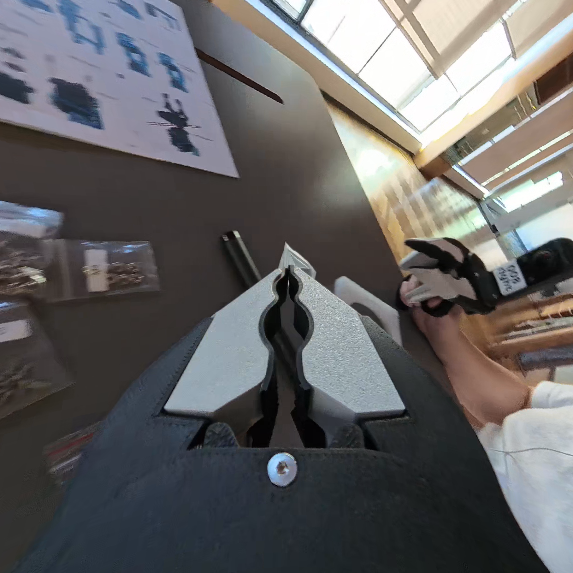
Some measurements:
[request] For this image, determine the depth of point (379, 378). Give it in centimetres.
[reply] 7.1 cm.
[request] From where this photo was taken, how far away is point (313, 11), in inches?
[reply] 118.2 in.
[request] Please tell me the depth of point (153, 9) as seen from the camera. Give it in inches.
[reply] 12.8 in.
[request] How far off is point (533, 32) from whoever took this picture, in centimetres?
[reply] 382.6 cm.
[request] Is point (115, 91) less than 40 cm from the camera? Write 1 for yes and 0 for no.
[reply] 1
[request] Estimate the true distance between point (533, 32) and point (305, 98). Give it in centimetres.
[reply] 598.9 cm.
